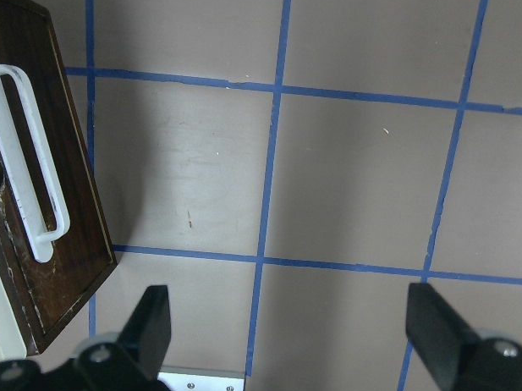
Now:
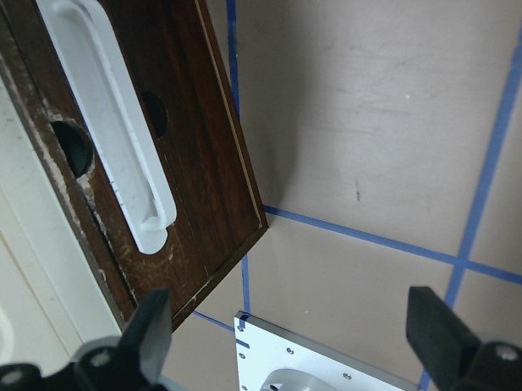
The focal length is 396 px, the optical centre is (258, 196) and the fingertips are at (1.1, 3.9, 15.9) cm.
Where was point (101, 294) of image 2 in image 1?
[6, 291]
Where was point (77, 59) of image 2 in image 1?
out of view
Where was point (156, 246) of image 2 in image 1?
[47, 257]
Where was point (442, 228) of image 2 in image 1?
[246, 237]
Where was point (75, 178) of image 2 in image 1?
out of view
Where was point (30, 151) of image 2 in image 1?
out of view
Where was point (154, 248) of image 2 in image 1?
[45, 258]
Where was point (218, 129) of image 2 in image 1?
[80, 178]
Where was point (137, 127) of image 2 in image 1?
[48, 156]
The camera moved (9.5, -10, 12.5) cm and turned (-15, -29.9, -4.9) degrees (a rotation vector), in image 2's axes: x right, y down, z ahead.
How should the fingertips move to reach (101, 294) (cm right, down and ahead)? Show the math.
In image 1: (6, 291)
Lens distortion: small
With the camera's turn undone = (6, 291) rotated by (15, 29.9, 4.9) degrees = (241, 167)
Disparity in x = 241 - 101 = 140 px
Pixels from centre = 241 - 258 = -17 px
Depth = (focal length * move right - pixels from centre * move ahead) / disparity = (396 * 9.5 - (-17) * 12.5) / 140 = (3762 - (-212.5)) / 140 = 3974.5 / 140 = 28.4 cm
Right of the camera = (x - centre x) * depth / focal length = (101 - 258) * 28.4 / 396 = -11.3 cm
Down from the camera = (y - centre y) * depth / focal length = (294 - 196) * 28.4 / 396 = 7.0 cm
From the fingertips = (right, down, depth) - fingertips = (-11.3, 7.0, 28.4) - (1.1, 3.9, 15.9) = (-12.4, 3.1, 12.5) cm
If I closed now, would that point be between the fingertips? no
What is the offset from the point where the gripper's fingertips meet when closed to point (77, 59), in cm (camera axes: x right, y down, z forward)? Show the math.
In image 1: out of view, so can't triangulate
Depth ~ 25.3 cm
Right of the camera = (x - centre x) * depth / focal length = (77 - 258) * 25.3 / 396 = -11.6 cm
Down from the camera = (y - centre y) * depth / focal length = (59 - 196) * 25.3 / 396 = -8.8 cm
From the fingertips = (right, down, depth) - fingertips = (-11.6, -8.8, 25.3) - (1.1, 3.9, 15.9) = (-12.7, -12.7, 9.4) cm
If I closed now, would that point be between the fingertips? no
